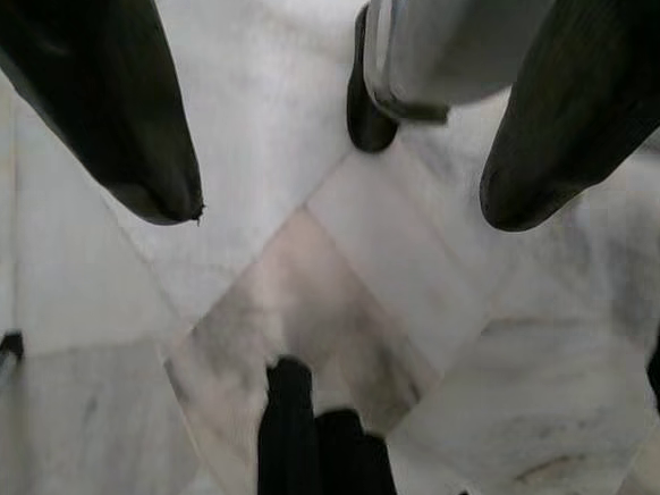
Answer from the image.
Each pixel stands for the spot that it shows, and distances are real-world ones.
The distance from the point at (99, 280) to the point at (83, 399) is 0.159 m.
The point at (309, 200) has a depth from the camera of 0.600 m.
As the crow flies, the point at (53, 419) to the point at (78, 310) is 0.150 m.
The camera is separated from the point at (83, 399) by 0.595 m.
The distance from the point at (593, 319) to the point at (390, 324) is 0.287 m.
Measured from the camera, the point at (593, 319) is 0.622 m away.
